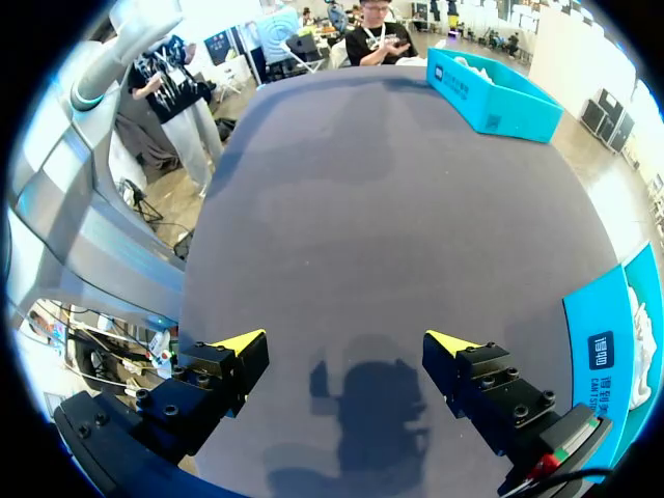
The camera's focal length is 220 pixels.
Point column 503, row 206 and point column 177, row 186: which one is nearer to the camera? Reply in plain English. -> Looking at point column 503, row 206 and point column 177, row 186, what sits nearer the lens is point column 503, row 206.
Distance of point column 419, row 381 from the lens? A rough figure will do. Reply in plain English. -> As far as I can tell, point column 419, row 381 is 0.22 m from the camera.
What is the distance between the camera and point column 274, row 300? A rough figure will do. Reply in plain English. -> The estimated depth of point column 274, row 300 from the camera is 0.28 m.
What's the camera depth reading for point column 346, row 302? A rough figure will do. Reply in plain English. -> The range from the camera to point column 346, row 302 is 0.27 m.
Say whether point column 206, row 126 is located less than 0.9 m from the camera that shot this. -> no
Can you tell if point column 215, row 315 is more than 0.2 m away from the camera? -> yes
